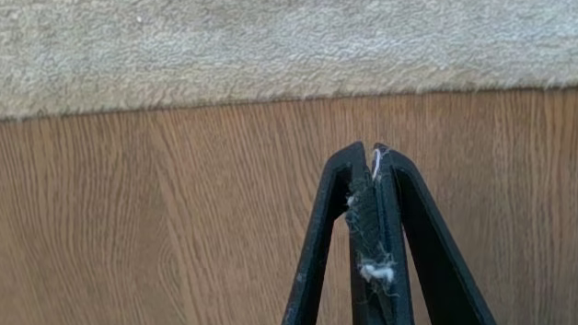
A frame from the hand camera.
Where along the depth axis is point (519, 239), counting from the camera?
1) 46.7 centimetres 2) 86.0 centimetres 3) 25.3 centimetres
1)
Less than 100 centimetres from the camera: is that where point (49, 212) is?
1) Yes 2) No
1)
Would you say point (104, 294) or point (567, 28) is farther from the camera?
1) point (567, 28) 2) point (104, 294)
2)
